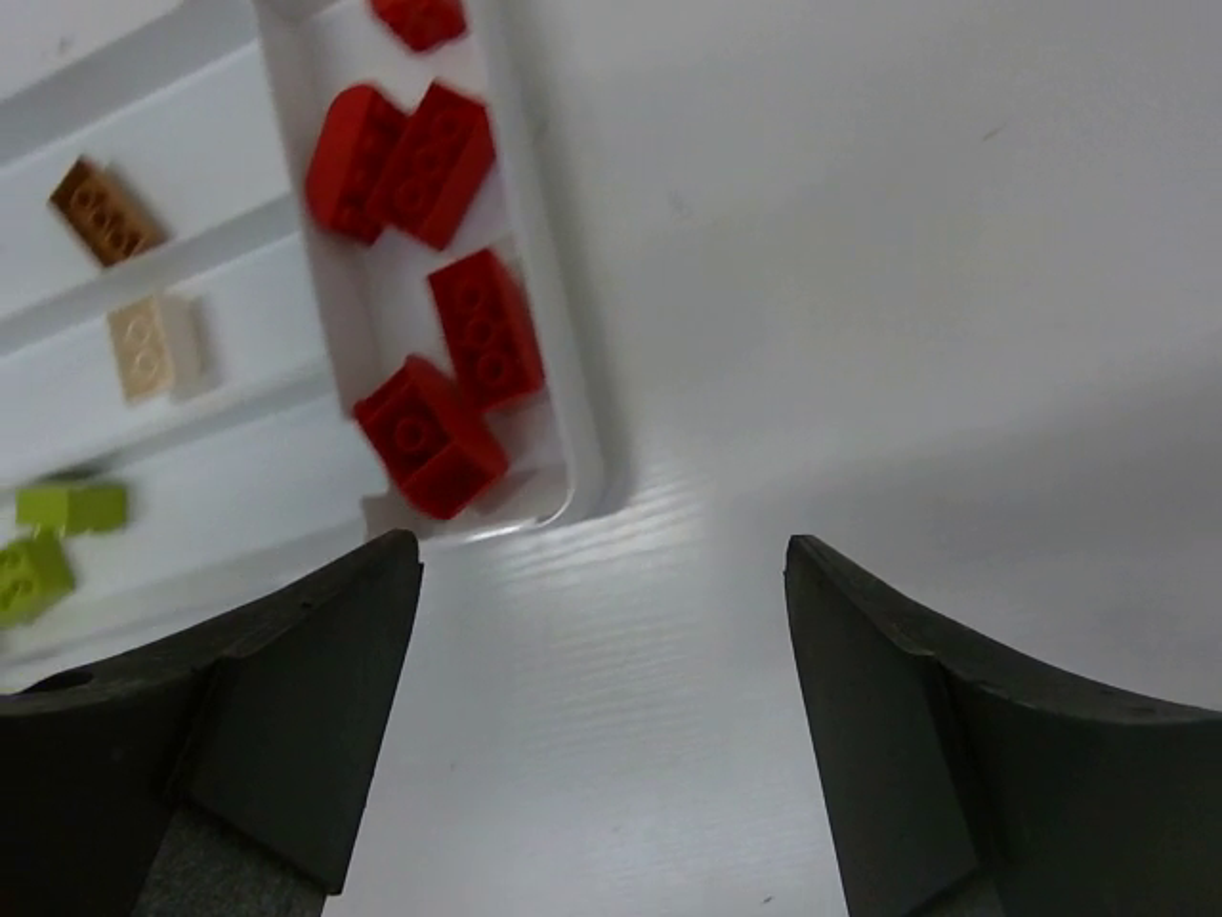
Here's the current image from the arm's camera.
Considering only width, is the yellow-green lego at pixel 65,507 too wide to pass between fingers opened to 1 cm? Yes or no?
yes

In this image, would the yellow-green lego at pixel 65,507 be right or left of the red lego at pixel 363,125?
left

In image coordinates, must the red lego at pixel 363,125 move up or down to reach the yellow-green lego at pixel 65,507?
down

